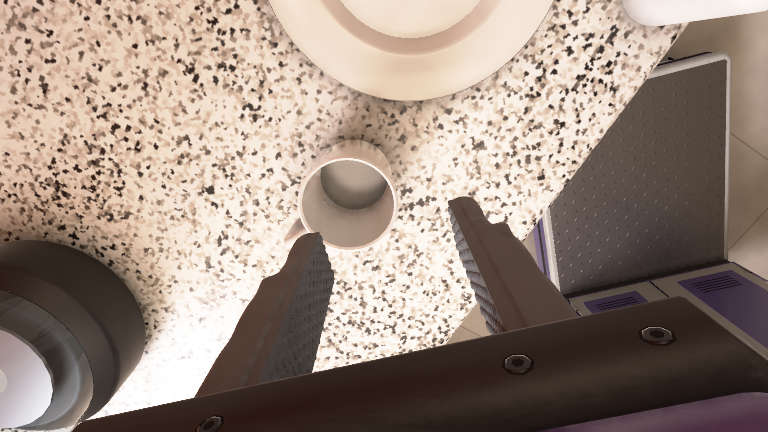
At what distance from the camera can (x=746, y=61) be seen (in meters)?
1.248

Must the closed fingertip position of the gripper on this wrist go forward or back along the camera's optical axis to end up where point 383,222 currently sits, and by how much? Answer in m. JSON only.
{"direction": "forward", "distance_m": 0.179}

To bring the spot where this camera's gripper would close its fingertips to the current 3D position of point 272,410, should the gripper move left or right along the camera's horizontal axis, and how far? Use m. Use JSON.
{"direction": "left", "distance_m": 0.020}

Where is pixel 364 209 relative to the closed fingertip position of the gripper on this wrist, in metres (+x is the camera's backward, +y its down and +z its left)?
(-0.244, -0.017, 0.022)

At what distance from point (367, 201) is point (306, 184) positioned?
0.348 ft

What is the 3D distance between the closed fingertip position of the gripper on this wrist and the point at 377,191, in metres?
0.244

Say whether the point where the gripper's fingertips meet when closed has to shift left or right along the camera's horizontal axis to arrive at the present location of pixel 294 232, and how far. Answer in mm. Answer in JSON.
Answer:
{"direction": "left", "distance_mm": 84}

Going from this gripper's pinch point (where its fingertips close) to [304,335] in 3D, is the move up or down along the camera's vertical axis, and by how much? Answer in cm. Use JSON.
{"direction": "down", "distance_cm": 2.7}

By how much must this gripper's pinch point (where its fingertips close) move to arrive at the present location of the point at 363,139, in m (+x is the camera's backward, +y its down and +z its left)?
(-0.230, -0.085, 0.022)

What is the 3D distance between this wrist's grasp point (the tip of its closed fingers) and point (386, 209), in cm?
19.5

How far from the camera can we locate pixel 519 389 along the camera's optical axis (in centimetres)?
6.0

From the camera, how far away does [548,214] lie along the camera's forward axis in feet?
3.938

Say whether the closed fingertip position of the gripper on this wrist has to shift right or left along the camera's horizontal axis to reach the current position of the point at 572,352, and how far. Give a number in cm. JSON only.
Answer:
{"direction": "right", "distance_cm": 2.6}

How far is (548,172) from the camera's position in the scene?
0.428m

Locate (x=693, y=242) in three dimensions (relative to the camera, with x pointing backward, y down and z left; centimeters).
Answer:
(-123.2, 7.7, -89.6)

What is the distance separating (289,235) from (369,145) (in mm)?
111

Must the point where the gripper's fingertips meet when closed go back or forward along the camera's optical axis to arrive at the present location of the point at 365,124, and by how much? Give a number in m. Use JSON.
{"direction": "forward", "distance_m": 0.225}

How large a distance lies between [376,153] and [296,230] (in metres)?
0.102

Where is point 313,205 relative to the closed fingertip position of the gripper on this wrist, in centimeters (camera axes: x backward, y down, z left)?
(-19.0, -2.0, 6.4)

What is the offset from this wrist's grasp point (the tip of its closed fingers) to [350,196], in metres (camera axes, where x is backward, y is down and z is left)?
(-0.243, -0.030, 0.036)
